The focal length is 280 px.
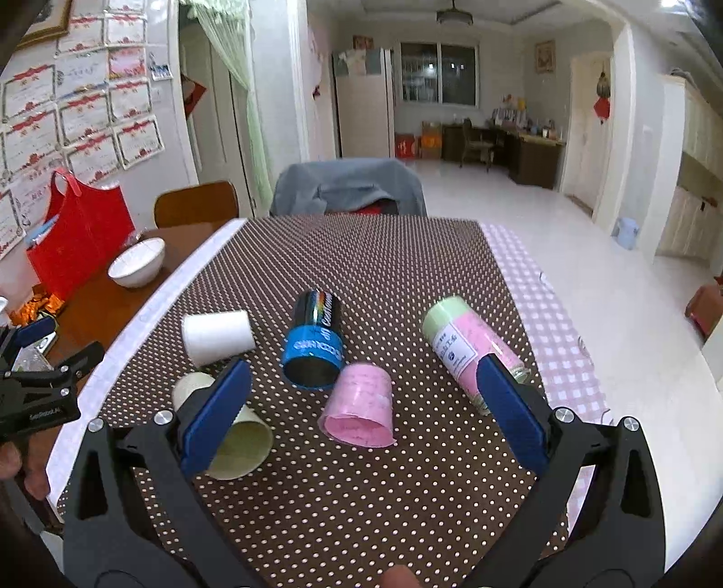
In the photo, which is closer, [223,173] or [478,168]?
[223,173]

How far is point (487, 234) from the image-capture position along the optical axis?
58.0 centimetres

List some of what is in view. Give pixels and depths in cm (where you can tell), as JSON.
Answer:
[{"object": "red bag", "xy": [80, 239]}, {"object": "grey cloth", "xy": [348, 184], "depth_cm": 87.9}, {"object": "green-and-pink can", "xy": [469, 349], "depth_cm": 26.3}, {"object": "dotted brown mat", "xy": [407, 272], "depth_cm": 47.5}, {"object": "white bowl", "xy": [137, 261], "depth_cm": 54.1}, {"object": "pink cup", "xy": [361, 406], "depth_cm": 22.5}]

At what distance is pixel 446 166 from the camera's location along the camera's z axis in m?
3.91

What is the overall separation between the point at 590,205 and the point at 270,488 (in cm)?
414.8

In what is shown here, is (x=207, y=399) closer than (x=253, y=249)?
Yes

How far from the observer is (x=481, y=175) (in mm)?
3532

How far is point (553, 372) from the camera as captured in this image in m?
0.28

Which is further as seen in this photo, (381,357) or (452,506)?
(381,357)

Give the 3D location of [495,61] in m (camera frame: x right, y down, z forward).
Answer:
(2.318, -3.819, 3.315)

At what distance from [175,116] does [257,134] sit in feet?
3.12

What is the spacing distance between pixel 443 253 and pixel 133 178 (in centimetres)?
130.9

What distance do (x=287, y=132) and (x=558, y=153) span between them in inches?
136.89

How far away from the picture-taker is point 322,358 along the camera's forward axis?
27.0cm

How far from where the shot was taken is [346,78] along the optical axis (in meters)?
2.98

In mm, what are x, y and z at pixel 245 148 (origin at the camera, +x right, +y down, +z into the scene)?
(-985, -1114, 2024)

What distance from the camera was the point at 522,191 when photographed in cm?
303.2

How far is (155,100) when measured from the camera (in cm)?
86.9
